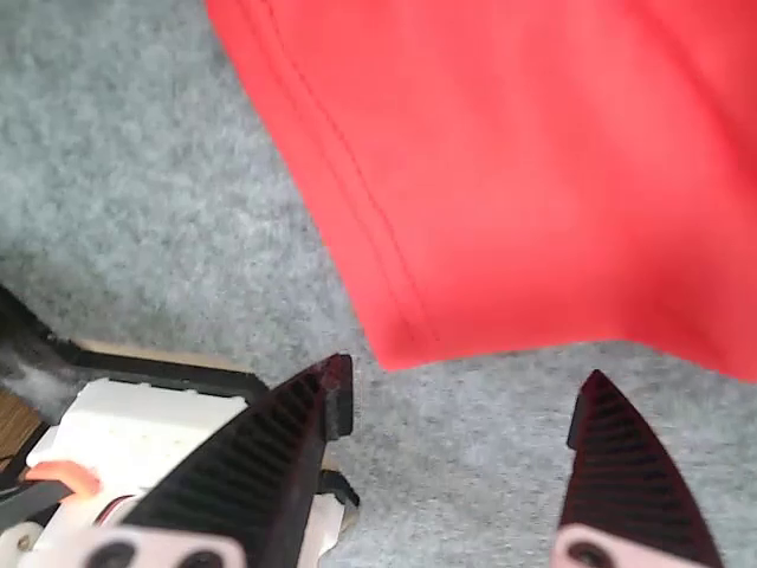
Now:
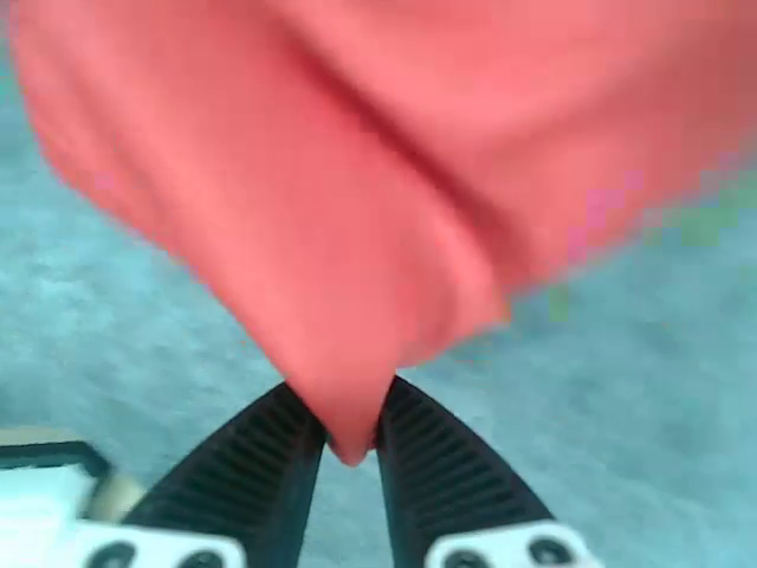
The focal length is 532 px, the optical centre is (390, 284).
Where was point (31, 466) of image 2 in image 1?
[197, 393]
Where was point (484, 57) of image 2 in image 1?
out of view
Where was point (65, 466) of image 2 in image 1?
[233, 399]
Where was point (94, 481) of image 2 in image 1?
hidden
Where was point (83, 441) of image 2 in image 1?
[254, 374]
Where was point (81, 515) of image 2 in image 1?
hidden
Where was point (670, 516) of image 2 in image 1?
out of view
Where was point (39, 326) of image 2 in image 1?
[232, 260]
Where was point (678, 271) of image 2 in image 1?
out of view
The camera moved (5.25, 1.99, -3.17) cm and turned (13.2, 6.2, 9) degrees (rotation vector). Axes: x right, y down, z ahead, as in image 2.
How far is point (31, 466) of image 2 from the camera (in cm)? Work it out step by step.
Match in image 1: (197, 393)
Lens distortion: small
With the camera's turn undone = (197, 393) rotated by (-13.2, -6.2, -9) degrees = (141, 577)
Parallax in y = 577 - 466 = 111 px
Pixels from centre = 577 - 284 = 293 px
Depth = (focal length * move down - pixels from centre * move ahead) / parallax = (532 * 1.99 - 293 * (-3.17)) / 111 = (1058.68 - (-928.81)) / 111 = 1987.49 / 111 = 17.9 cm
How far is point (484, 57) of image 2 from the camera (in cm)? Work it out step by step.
Match in image 1: out of view, so can't triangulate
Depth by eye ~ 12.6 cm
